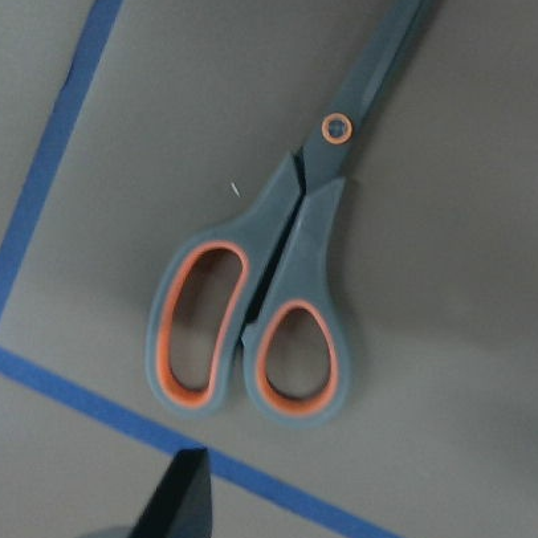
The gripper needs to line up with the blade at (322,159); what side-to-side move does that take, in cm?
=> Left: 2.1 cm
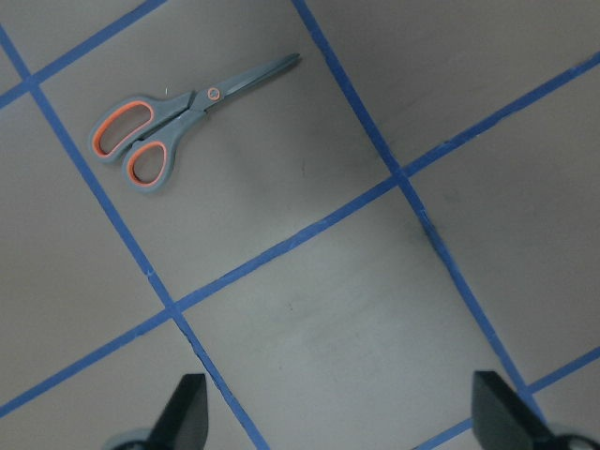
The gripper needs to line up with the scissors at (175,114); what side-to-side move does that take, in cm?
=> Left: 12.4 cm
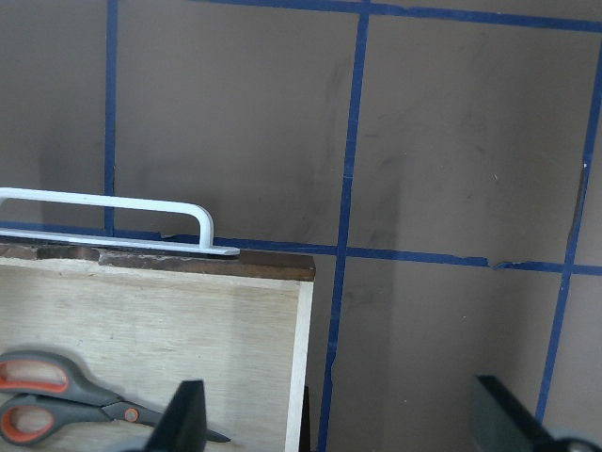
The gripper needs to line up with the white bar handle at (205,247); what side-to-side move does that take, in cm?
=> Left: 8.1 cm
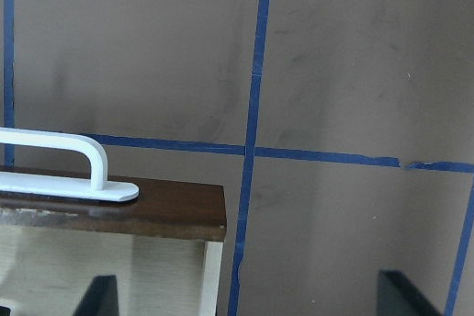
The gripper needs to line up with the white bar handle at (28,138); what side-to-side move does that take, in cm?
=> Left: 13.3 cm
